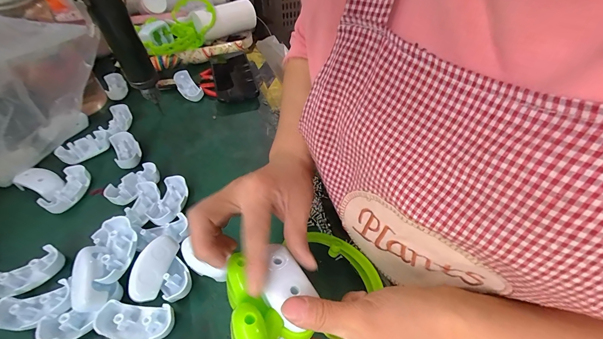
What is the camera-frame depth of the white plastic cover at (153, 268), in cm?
28.6
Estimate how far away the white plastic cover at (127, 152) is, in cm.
41.2
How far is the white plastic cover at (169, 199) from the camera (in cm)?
35.2
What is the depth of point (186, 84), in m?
0.51
